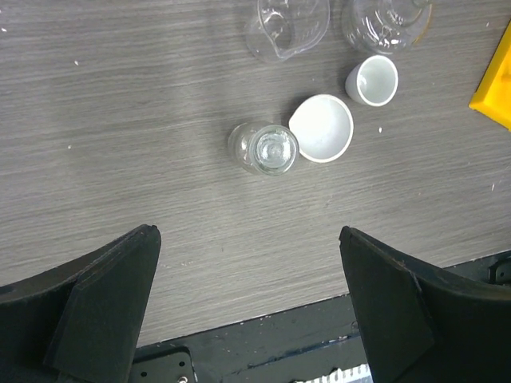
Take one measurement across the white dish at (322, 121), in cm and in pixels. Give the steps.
True size ~ 6.5 cm
Edge pixels: (310, 97), (336, 158)
Apparent size = sqrt((336 - 310)**2 + (158 - 97)**2) = 66 px
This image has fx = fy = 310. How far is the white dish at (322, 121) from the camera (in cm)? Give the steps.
Depth = focal length * true size / apparent size = 310 * 6.5 / 66 = 30.5 cm
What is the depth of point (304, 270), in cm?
35.9
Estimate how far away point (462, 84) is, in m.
0.359
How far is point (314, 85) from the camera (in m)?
0.319
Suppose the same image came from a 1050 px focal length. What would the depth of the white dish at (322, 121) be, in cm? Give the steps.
Depth = focal length * true size / apparent size = 1050 * 6.5 / 66 = 103.4 cm
